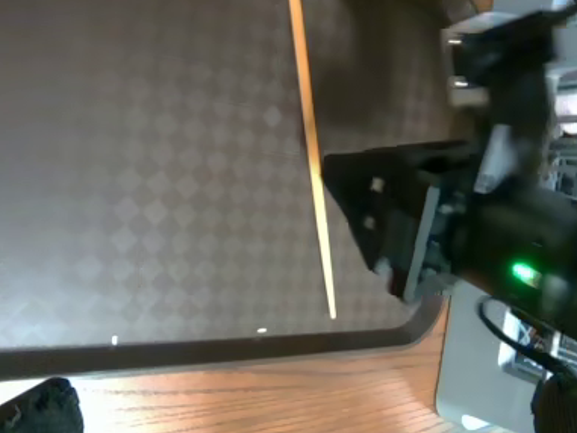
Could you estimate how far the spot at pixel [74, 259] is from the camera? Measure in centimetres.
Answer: Looks like 28 centimetres.
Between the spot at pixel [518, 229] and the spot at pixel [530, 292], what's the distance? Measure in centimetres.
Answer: Roughly 3 centimetres.
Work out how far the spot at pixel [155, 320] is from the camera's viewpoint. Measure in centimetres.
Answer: Estimated at 31 centimetres.
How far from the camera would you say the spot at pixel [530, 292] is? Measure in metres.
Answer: Around 0.20 metres.
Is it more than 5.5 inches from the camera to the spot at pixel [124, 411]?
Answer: yes
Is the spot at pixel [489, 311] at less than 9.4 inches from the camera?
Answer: no
